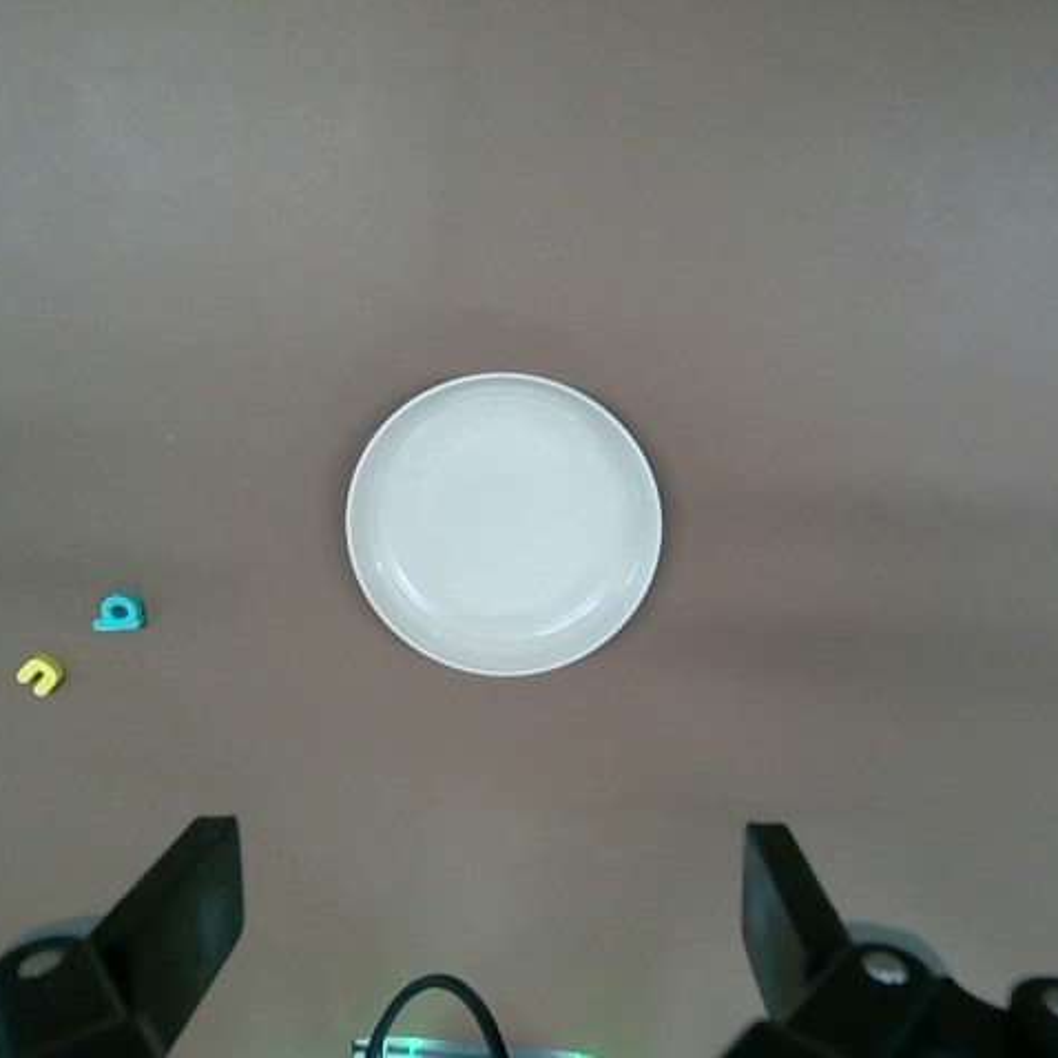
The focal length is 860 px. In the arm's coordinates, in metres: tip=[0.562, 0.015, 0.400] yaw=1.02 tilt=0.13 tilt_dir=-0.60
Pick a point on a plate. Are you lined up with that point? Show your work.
Plate: at (503, 527)
Going straight down, the gripper lands at: (537, 471)
Offset right in the image ≈ -0.023 m
Offset up in the image ≈ -0.037 m
Image right, in the arm's axes = (cos(yaw), sin(yaw)) = (cos(1.02), sin(1.02)) = (0.523, 0.852)
Image up, in the arm's axes = (-sin(yaw), cos(yaw)) = (-0.852, 0.523)
Move = offset right × image right + offset up × image up = -0.023 × (0.523, 0.852) + (-0.037) × (-0.852, 0.523) = (0.019, -0.039) m
Goal = tip + move = (0.562, 0.015) + (0.019, -0.039) = (0.581, -0.024) m
Length of the move = √(0.019² + (-0.039)²) = 0.043 m
Lined up (within 0.02 m)? 0.043 ≥ 0.02, so no
